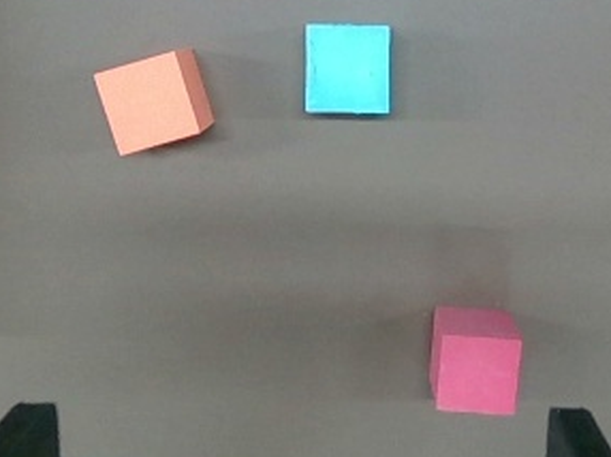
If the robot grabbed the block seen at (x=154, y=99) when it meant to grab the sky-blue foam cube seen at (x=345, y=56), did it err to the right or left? left
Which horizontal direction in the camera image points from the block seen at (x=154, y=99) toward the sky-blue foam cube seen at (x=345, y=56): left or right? right
